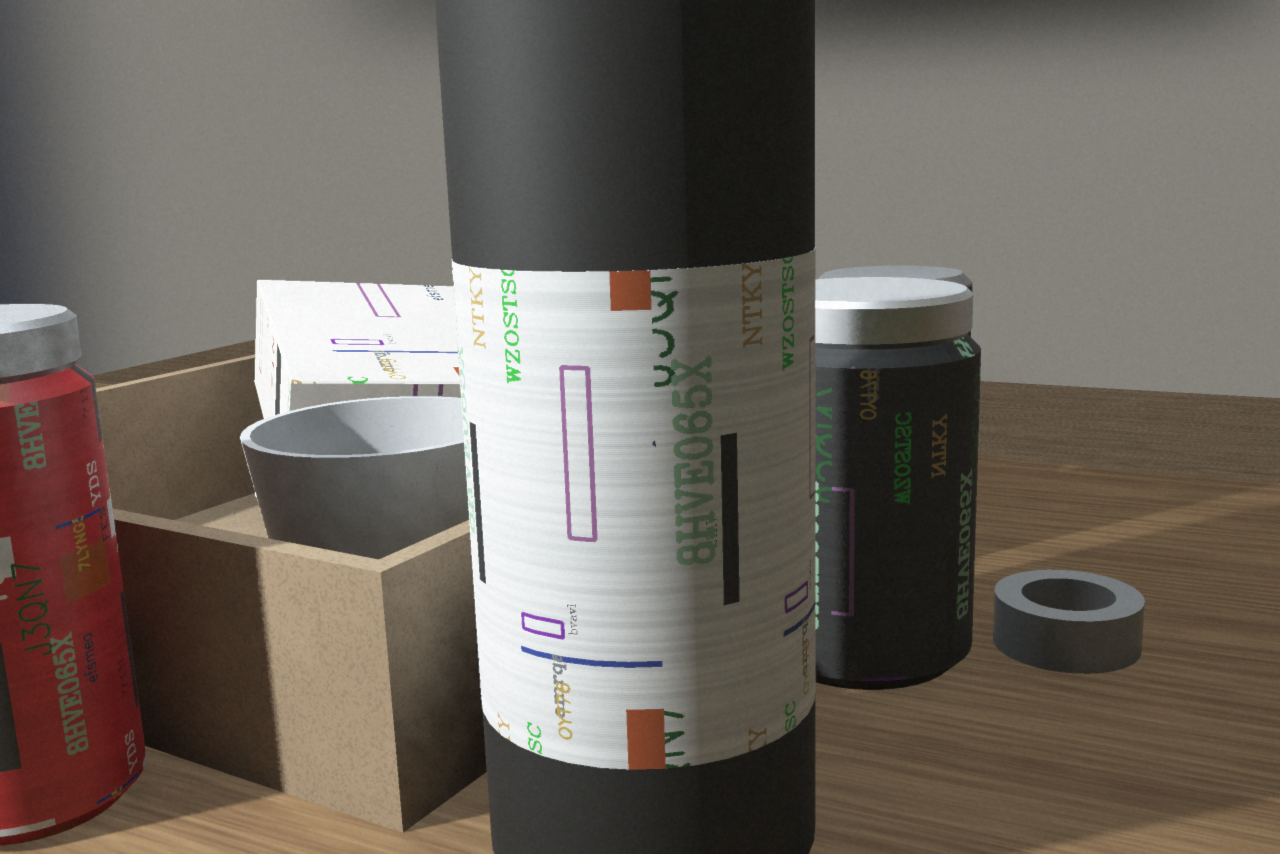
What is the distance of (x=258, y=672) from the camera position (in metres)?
0.35

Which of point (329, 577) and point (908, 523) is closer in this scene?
point (329, 577)

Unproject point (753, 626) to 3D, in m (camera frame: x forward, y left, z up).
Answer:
(0.286, -0.026, -0.046)

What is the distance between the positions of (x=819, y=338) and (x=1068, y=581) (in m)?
0.15

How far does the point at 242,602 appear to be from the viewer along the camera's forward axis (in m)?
0.35

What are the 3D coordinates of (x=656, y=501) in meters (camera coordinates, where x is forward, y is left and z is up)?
(0.271, -0.004, -0.016)

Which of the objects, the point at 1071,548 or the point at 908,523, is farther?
the point at 1071,548

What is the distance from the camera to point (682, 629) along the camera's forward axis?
10.97 inches

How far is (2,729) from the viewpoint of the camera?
324mm

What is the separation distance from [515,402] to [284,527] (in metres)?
0.15

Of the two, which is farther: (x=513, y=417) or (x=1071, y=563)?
(x=1071, y=563)

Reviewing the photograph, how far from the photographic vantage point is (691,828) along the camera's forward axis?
0.29 meters

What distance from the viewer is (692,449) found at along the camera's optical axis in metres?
0.27

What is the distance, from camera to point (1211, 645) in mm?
438

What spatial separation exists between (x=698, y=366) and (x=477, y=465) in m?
0.06

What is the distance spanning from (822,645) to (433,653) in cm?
13.5

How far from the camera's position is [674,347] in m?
0.26
